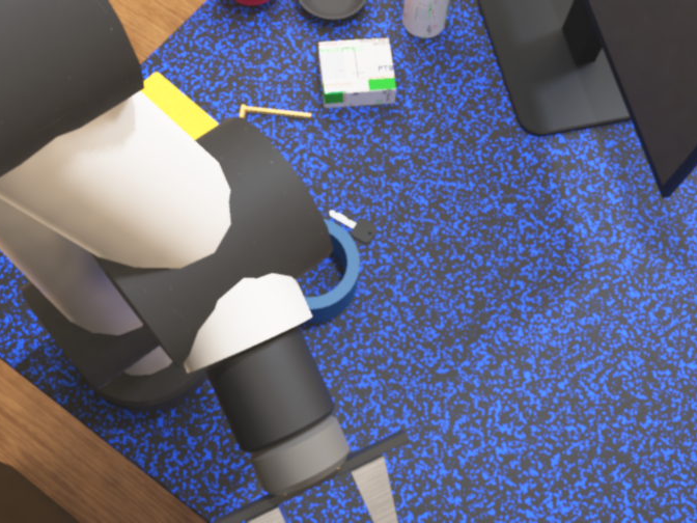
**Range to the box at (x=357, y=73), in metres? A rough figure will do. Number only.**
0.96

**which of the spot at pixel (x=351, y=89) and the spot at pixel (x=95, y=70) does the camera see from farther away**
spot at pixel (x=351, y=89)

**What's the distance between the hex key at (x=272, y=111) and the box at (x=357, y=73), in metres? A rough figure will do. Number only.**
0.11

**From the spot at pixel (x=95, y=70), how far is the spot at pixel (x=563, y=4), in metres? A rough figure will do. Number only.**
0.82

